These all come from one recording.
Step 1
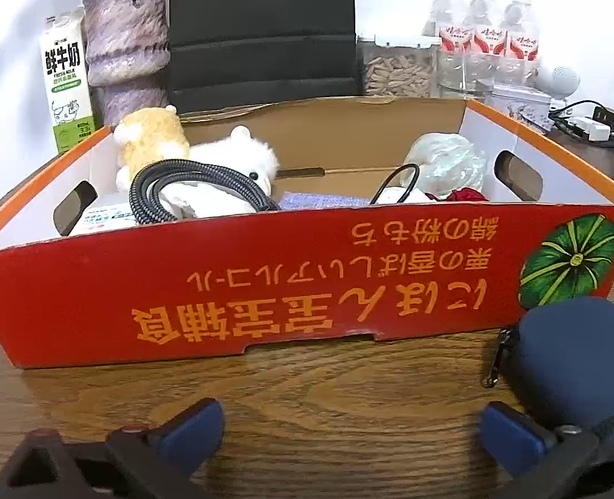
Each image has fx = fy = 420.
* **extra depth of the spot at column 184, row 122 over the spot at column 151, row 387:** 174 mm
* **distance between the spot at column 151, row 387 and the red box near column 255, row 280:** 71 mm
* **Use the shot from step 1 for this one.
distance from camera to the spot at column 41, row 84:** 624 mm
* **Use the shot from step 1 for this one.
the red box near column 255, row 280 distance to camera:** 160 mm
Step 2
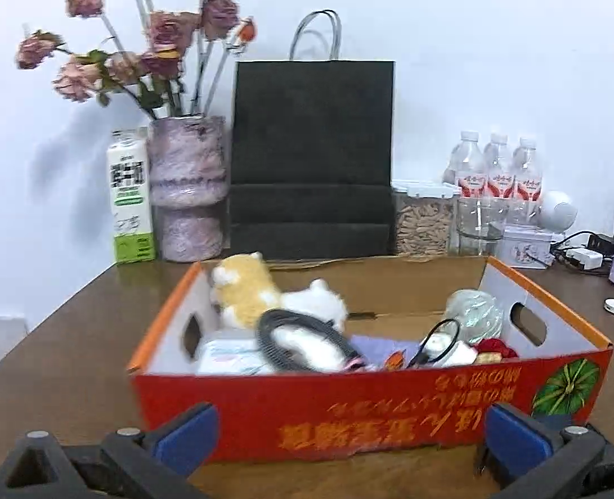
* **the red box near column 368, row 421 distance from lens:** 235 mm
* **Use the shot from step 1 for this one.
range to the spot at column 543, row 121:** 537 mm
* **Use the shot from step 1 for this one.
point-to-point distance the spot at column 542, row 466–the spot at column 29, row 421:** 205 mm
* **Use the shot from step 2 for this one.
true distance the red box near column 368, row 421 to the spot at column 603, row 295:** 507 mm
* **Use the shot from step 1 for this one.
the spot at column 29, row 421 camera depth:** 155 mm
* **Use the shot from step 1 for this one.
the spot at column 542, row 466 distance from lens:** 68 mm
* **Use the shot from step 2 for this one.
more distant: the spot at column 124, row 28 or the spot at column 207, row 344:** the spot at column 124, row 28
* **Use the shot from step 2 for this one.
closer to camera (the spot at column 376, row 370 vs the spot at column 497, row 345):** the spot at column 376, row 370
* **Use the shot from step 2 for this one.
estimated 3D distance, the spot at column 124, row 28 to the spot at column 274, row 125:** 401 mm
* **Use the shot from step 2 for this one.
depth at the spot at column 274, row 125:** 639 mm
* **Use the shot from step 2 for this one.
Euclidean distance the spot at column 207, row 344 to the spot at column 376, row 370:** 147 mm
